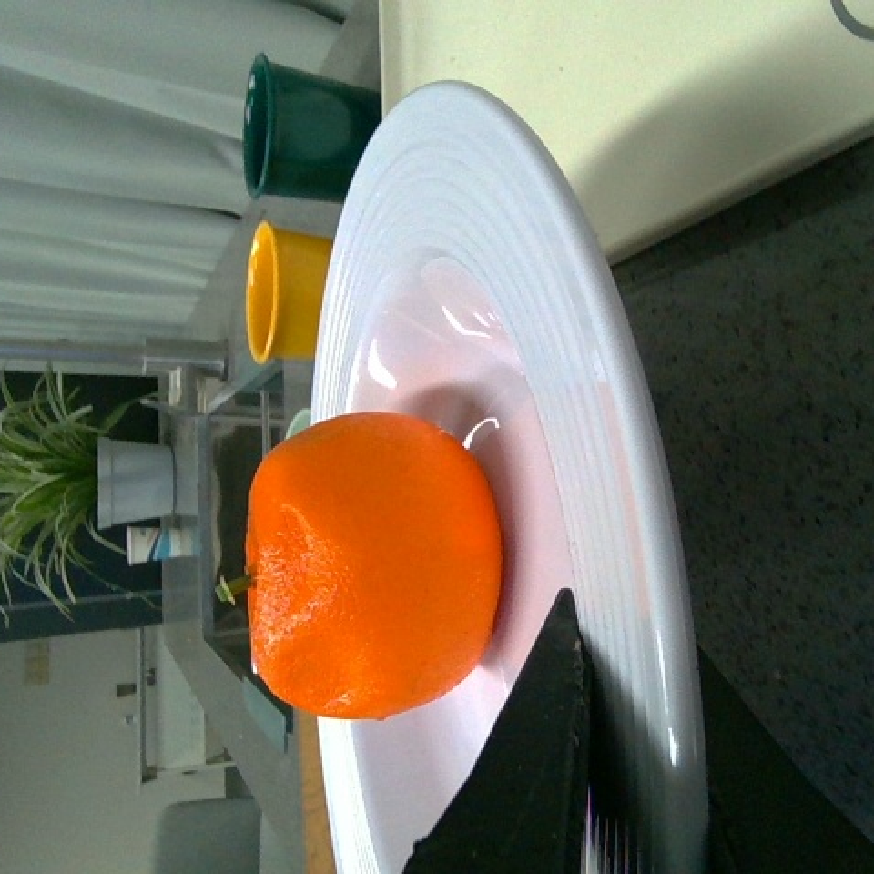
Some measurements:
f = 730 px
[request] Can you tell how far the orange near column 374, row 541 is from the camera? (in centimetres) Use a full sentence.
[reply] Along the camera's viewing axis, the orange near column 374, row 541 is 14.9 centimetres out.
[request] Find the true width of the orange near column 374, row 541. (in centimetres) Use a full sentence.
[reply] Measured across, the orange near column 374, row 541 comes to 5.7 centimetres.
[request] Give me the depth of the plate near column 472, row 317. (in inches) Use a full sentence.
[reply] In this image, the depth of the plate near column 472, row 317 is roughly 6.3 inches.
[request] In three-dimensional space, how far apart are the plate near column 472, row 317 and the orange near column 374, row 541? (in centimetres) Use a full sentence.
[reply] The plate near column 472, row 317 and the orange near column 374, row 541 are 5.3 centimetres apart.
